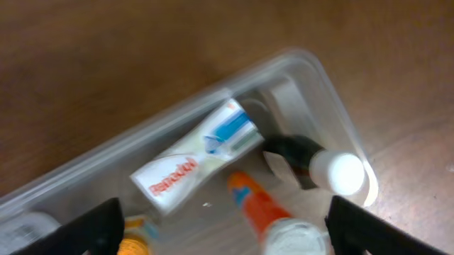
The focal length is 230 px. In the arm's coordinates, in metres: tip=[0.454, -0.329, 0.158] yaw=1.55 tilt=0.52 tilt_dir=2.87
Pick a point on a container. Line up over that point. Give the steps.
Container: at (282, 91)
Spot straight below the gripper: (207, 170)
Error right in the image ≈ 0.070 m
Error up in the image ≈ 0.075 m
Image right, in the arm's axes = (cos(yaw), sin(yaw)) = (cos(1.55), sin(1.55)) = (0.021, 1.000)
Image up, in the arm's axes = (-sin(yaw), cos(yaw)) = (-1.000, 0.021)
Move = error right × image right + error up × image up = 0.070 × (0.021, 1.000) + 0.075 × (-1.000, 0.021) = (-0.074, 0.072) m
Target = tip + move = (0.454, -0.329) + (-0.074, 0.072) = (0.380, -0.257) m
Distance to move = √((-0.074)² + 0.072²) = 0.103 m
Lined up before the move (within 0.02 m)? 0.103 ≥ 0.02, so no
